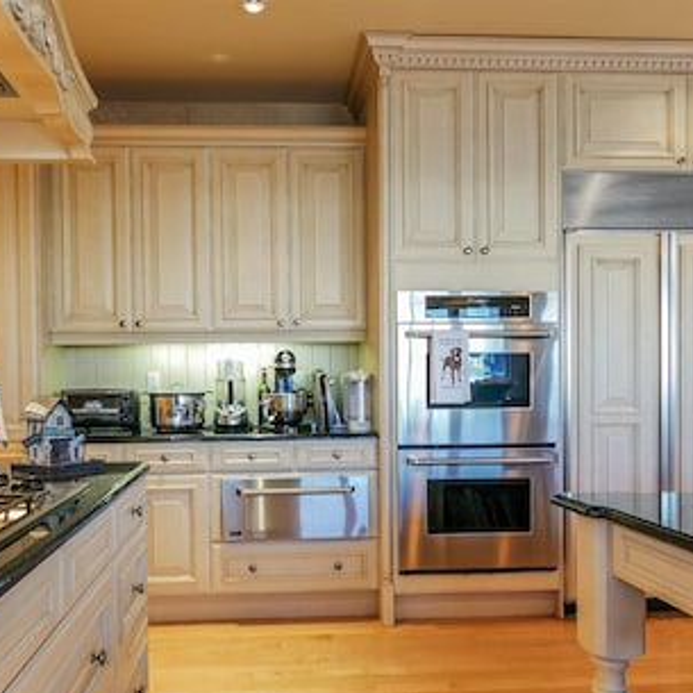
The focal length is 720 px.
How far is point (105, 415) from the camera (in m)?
3.596
